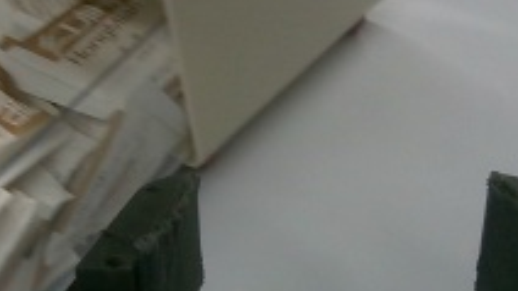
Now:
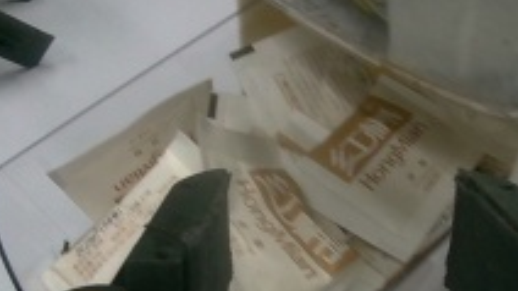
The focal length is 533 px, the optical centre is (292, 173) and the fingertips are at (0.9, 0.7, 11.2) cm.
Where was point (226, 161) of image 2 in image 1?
out of view
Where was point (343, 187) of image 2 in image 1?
[50, 66]
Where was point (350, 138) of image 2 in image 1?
[62, 23]
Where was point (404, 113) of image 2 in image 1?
out of view
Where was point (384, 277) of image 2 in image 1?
[89, 137]
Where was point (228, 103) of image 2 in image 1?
out of view
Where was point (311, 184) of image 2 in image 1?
[18, 68]
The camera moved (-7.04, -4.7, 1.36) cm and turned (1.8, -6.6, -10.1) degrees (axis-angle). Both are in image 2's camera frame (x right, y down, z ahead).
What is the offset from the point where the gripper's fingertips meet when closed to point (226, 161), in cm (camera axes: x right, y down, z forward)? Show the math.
Match in image 1: out of view, so can't triangulate
Depth ≈ 17.0 cm
Right of the camera = (x - centre x) * depth / focal length = (226 - 292) * 17.0 / 533 = -2.1 cm
Down from the camera = (y - centre y) * depth / focal length = (161 - 173) * 17.0 / 533 = -0.4 cm
Offset = (right, down, depth) - fingertips = (-2.1, -0.4, 17.0) - (0.9, 0.7, 11.2) = (-3.0, -1.1, 5.8) cm
Would closing now pinch that exact spot? no
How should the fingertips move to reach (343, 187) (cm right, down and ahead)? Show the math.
Match in image 1: (50, 66)
Lens distortion: small
Without the rotation = (50, 66) rotated by (-1.8, 6.6, 10.1) degrees = (141, 54)
Disparity in x = 141 - 343 = -202 px
Pixels from centre = 141 - 292 = -151 px
Depth = (focal length * move right - pixels from centre * move ahead) / disparity = (533 * (-7.04) - (-151) * 1.36) / (-202) = (-3752.32 - (-205.36)) / (-202) = -3546.96 / (-202) = 17.6 cm
Right of the camera = (x - centre x) * depth / focal length = (343 - 292) * 17.6 / 533 = 1.7 cm
Down from the camera = (y - centre y) * depth / focal length = (187 - 173) * 17.6 / 533 = 0.5 cm
Offset = (right, down, depth) - fingertips = (1.7, 0.5, 17.6) - (0.9, 0.7, 11.2) = (0.8, -0.2, 6.4) cm
Would closing now pinch that exact spot? no
